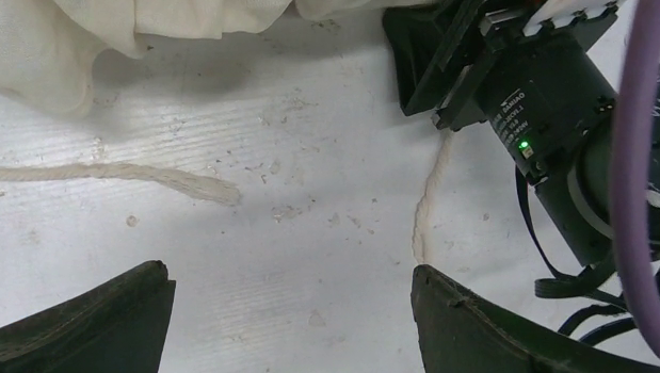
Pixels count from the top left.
The range from the camera to pixel <425, 77> is 272 millimetres.
Comparing how far pixel <266, 361> and pixel <590, 3> are from the camera, the farther is pixel <266, 361>.
The z-distance from the camera to pixel <376, 17> is 338 millimetres.
